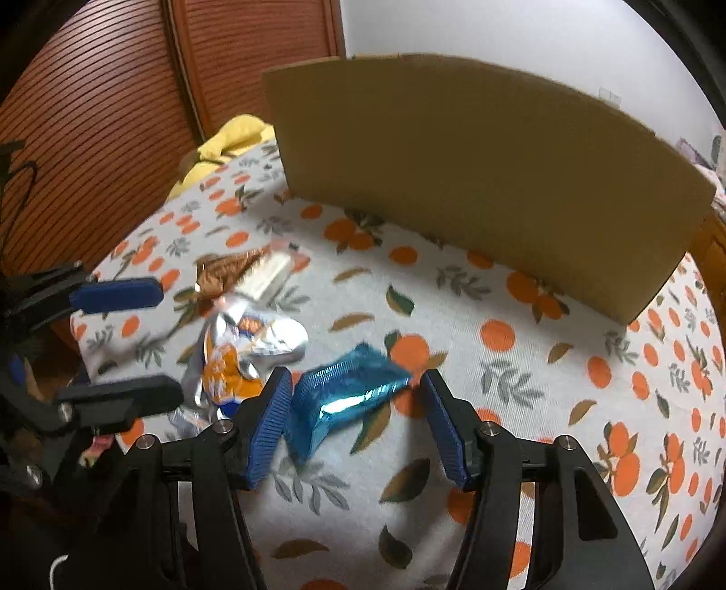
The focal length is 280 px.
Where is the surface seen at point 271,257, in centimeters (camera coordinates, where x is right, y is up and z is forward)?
(-5.4, 2.8, 17.2)

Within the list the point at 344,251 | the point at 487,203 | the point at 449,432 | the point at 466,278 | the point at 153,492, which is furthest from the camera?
the point at 344,251

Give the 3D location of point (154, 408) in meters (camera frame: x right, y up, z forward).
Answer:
(-0.075, -0.040, 0.079)

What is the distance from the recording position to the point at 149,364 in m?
0.144

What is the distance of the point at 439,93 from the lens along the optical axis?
10.9 centimetres

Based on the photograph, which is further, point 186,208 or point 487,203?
point 186,208

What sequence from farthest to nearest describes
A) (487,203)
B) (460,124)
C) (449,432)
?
(487,203) > (460,124) > (449,432)

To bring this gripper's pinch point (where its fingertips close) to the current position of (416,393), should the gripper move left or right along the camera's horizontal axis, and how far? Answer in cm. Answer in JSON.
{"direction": "right", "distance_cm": 2.8}

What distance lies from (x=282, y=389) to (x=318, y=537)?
68mm

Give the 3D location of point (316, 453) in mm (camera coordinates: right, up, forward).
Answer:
(-17, -68, 110)

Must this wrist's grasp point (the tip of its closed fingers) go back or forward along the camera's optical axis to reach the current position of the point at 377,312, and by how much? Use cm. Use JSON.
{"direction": "forward", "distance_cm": 2.7}

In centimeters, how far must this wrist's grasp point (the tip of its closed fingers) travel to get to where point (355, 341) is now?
2.2

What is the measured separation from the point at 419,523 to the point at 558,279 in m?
0.162

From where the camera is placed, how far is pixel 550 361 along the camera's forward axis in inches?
4.90

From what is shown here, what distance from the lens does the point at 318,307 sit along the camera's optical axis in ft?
0.532

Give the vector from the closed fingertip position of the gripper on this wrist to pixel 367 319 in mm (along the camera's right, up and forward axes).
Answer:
(5, 27, 24)

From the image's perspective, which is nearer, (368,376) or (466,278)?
(368,376)

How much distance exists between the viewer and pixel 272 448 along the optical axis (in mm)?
86

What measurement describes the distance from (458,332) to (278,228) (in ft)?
0.521

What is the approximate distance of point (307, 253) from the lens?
0.192 m

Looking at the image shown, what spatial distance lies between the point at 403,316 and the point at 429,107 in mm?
117

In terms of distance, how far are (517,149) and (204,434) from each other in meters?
0.178

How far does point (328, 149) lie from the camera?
0.593ft

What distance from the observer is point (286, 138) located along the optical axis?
19.2 cm

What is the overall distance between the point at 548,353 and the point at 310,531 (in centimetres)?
15.0

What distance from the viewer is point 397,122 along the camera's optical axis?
136 mm
